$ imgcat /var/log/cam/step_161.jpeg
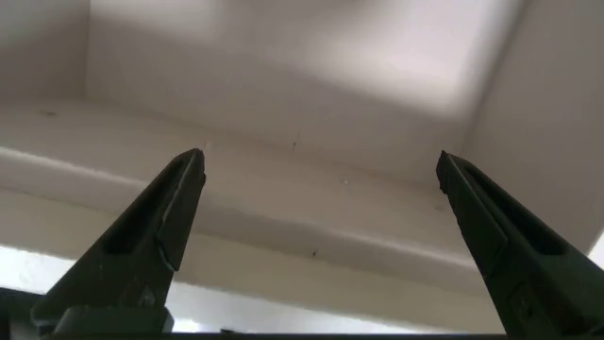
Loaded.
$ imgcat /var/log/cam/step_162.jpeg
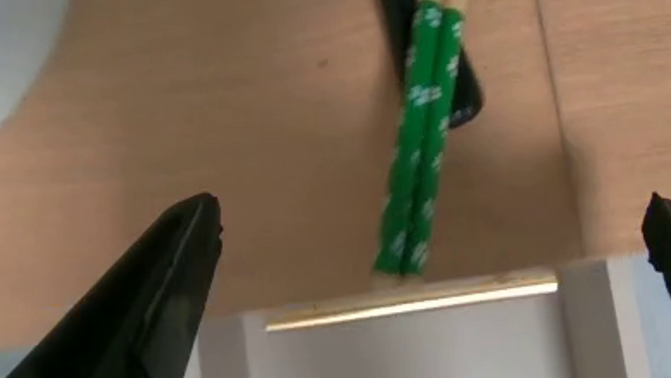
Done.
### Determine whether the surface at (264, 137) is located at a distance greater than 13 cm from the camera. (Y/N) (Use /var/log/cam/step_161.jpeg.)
Y

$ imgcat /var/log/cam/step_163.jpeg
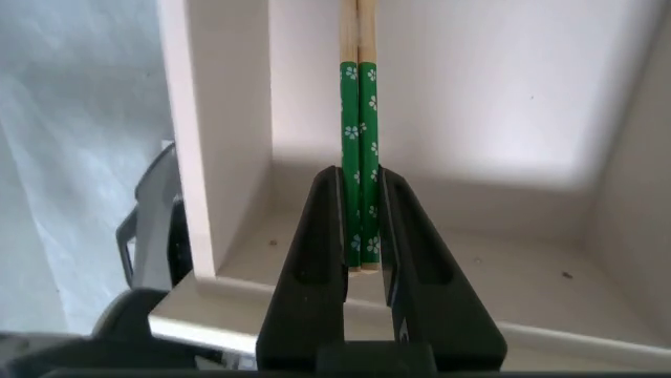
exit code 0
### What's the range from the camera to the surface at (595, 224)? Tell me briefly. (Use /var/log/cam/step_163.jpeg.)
Roughly 31.0 cm from the viewpoint.

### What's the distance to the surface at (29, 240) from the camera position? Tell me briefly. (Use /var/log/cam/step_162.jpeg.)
Estimated at 16.4 cm.

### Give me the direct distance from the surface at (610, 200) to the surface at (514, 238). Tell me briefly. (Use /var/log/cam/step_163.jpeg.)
Looks like 8.6 cm.

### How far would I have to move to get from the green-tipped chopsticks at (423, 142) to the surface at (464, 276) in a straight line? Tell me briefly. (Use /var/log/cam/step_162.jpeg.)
Close to 3.8 cm.

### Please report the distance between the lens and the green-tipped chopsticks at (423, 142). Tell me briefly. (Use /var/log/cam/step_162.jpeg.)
Estimated at 14.6 cm.

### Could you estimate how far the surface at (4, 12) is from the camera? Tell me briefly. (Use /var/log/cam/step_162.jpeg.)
Estimated at 18.3 cm.

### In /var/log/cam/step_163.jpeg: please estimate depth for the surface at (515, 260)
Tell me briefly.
That's 31.3 cm.

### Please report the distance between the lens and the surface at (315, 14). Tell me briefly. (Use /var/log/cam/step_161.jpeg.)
It's 20.9 cm away.

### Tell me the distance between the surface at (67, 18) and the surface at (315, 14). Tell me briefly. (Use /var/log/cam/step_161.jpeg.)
Around 16.5 cm.

